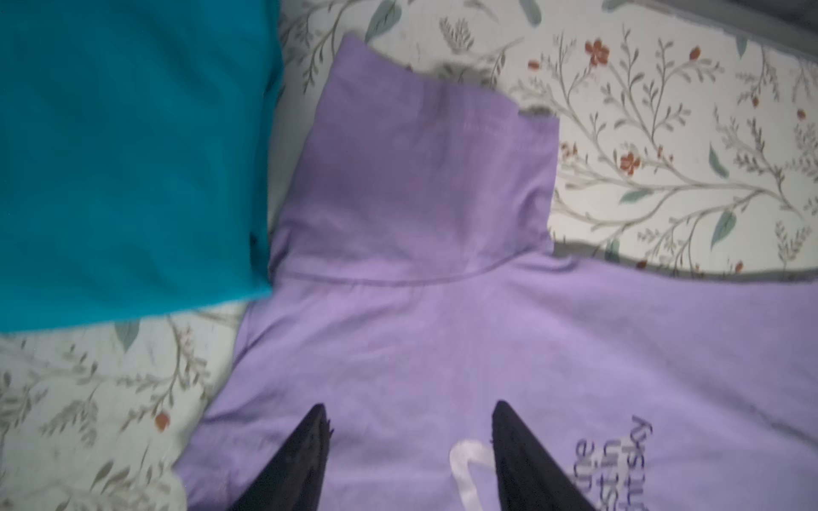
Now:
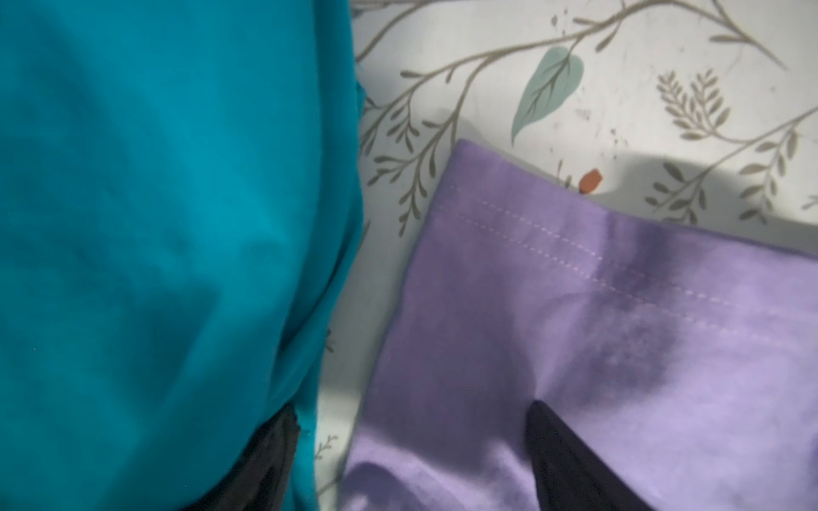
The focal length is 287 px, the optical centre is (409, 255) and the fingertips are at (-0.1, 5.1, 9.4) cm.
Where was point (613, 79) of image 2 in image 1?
[417, 19]
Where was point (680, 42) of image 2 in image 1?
[449, 3]
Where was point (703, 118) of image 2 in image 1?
[461, 43]
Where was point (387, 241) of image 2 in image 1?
[297, 96]
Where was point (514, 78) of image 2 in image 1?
[365, 13]
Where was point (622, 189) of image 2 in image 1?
[424, 73]
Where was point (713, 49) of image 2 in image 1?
[465, 8]
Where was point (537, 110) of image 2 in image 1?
[378, 31]
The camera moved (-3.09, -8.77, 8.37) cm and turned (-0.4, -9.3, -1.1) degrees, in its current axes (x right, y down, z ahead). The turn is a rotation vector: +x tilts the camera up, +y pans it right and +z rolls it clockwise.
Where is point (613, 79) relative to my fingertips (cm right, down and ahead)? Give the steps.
Same point in image 1: (417, 19)
Lens distortion: small
Without the rotation = (417, 19) rotated by (0.4, 9.3, 1.1) degrees = (469, 12)
Parallax in x = 469 - 613 = -144 px
Pixels from centre = 469 - 409 = 60 px
Depth = (focal length × move right - pixels from centre × move ahead) / parallax = (287 × (-3.09) - 60 × 8.37) / (-144) = (-886.83 - 502.2) / (-144) = -1389.03 / (-144) = 9.6 cm
Right of the camera ≈ 6.9 cm
Down from the camera ≈ -5.5 cm
Offset = (right, down, depth) - fingertips = (6.9, -5.5, 9.6) - (-0.1, 5.1, 9.4) = (7.0, -10.6, 0.2) cm
Between the fingers? no
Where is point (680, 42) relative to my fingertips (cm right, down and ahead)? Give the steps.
Same point in image 1: (449, 3)
Lens distortion: small
Without the rotation = (449, 3) rotated by (0.4, 9.3, 1.1) degrees = (504, -9)
Parallax in x = 504 - 680 = -176 px
Pixels from centre = 504 - 409 = 95 px
Depth = (focal length × move right - pixels from centre × move ahead) / parallax = (287 × (-3.09) - 95 × 8.37) / (-176) = (-886.83 - 795.15) / (-176) = -1681.98 / (-176) = 9.6 cm
Right of the camera ≈ 9.0 cm
Down from the camera ≈ -6.6 cm
Offset = (right, down, depth) - fingertips = (9.0, -6.6, 9.6) - (-0.1, 5.1, 9.4) = (9.1, -11.7, 0.2) cm
Between the fingers? no
